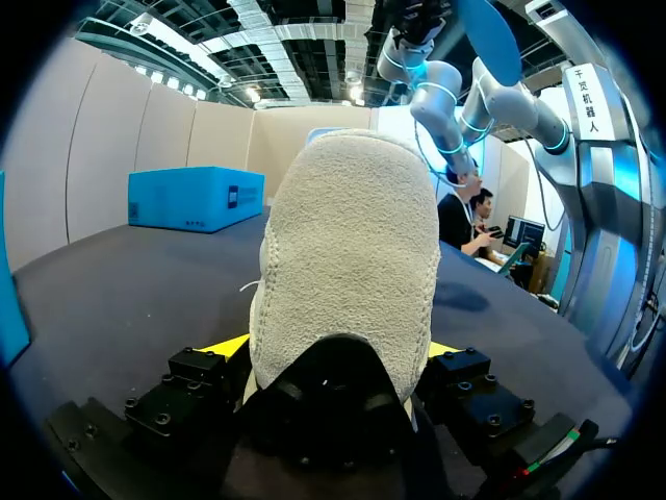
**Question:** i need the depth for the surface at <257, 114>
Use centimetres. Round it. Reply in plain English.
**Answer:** Along the camera's viewing axis, the surface at <257, 114> is 234 centimetres out.

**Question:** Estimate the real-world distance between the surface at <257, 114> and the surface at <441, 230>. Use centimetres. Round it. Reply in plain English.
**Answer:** In the real scene, the surface at <257, 114> and the surface at <441, 230> are separated by 261 centimetres, point to point.

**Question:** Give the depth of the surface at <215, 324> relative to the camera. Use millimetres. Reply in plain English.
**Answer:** The surface at <215, 324> has a depth from the camera of 153 millimetres.

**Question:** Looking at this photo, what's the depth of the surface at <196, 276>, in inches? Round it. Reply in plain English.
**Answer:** In camera coordinates, the surface at <196, 276> has a depth of 9 inches.

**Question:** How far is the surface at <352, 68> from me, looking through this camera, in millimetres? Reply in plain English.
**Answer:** Along the camera's viewing axis, the surface at <352, 68> is 3532 millimetres out.

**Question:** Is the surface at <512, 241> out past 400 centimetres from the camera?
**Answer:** no

